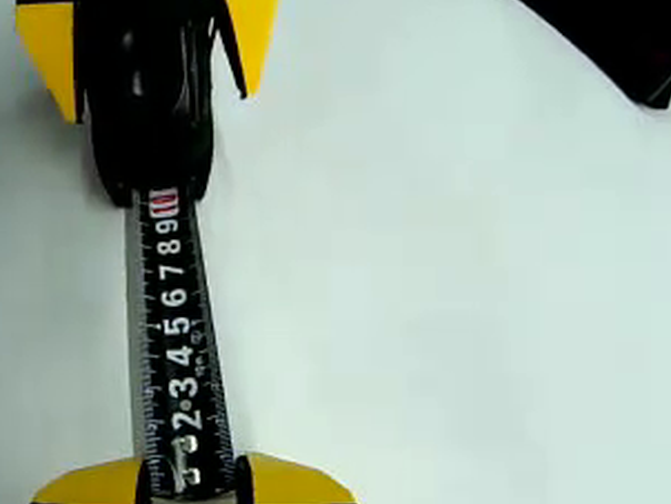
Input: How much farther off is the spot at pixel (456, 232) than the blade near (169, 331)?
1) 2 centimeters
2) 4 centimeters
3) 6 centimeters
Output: 3) 6 centimeters
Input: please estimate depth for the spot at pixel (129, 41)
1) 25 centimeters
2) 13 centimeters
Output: 2) 13 centimeters
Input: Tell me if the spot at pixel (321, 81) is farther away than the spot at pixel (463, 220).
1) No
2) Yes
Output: 2) Yes
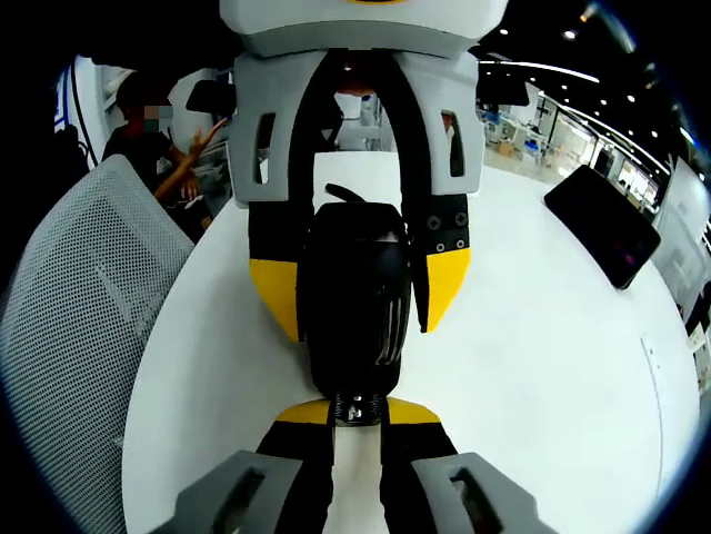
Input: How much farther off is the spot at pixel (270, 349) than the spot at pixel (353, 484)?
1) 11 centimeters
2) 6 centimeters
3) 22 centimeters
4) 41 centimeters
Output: 2) 6 centimeters
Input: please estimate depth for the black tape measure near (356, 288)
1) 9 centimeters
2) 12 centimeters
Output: 1) 9 centimeters
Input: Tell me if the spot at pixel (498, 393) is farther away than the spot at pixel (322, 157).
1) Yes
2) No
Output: 2) No
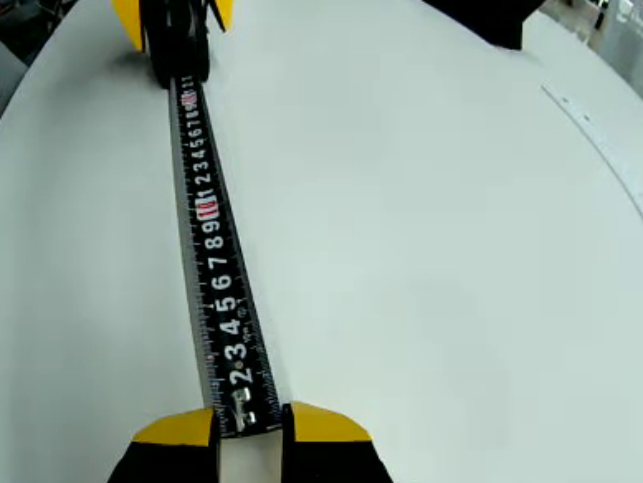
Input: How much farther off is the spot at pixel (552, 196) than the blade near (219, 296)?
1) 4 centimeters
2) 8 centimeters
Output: 2) 8 centimeters
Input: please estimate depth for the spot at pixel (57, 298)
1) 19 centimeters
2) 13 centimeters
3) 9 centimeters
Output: 2) 13 centimeters
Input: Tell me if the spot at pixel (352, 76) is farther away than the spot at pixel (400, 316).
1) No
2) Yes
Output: 2) Yes
